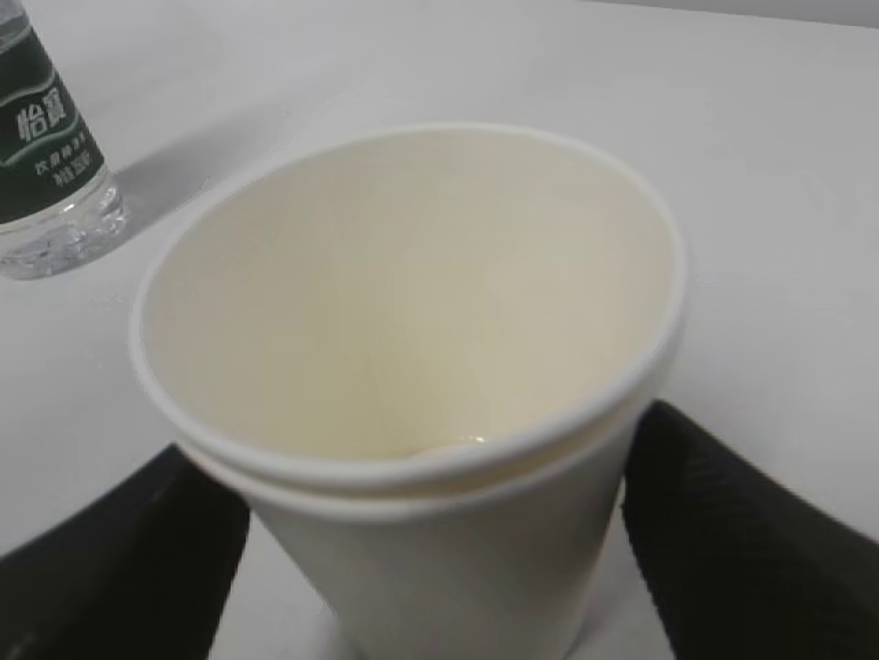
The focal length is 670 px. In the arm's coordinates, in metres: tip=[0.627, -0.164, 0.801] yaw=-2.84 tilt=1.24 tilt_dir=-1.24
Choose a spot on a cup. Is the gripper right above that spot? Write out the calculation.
Cup: pixel (414, 345)
Spot straight below the gripper: (453, 551)
Offset right in the image ≈ -0.004 m
Offset up in the image ≈ 0.025 m
Image right, in the arm's axes = (cos(yaw), sin(yaw)) = (cos(-2.84), sin(-2.84)) = (-0.955, -0.297)
Image up, in the arm's axes = (-sin(yaw), cos(yaw)) = (0.297, -0.955)
Move = offset right × image right + offset up × image up = -0.004 × (-0.955, -0.297) + 0.025 × (0.297, -0.955) = (0.011, -0.023) m
Target = tip + move = (0.627, -0.164) + (0.011, -0.023) = (0.638, -0.187) m
Distance to move = √(0.011² + (-0.023)²) = 0.025 m
Lined up (within 0.02 m)? 0.025 ≥ 0.02, so no
